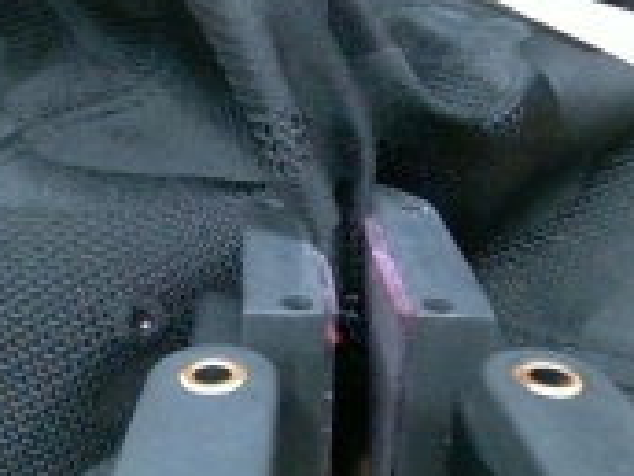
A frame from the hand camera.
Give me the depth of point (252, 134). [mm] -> 99mm from the camera.
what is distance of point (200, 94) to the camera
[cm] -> It's roughly 10.4cm from the lens.
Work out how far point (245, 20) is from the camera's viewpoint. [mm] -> Depth: 97mm.
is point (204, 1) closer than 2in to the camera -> No.
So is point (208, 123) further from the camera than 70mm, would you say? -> Yes.
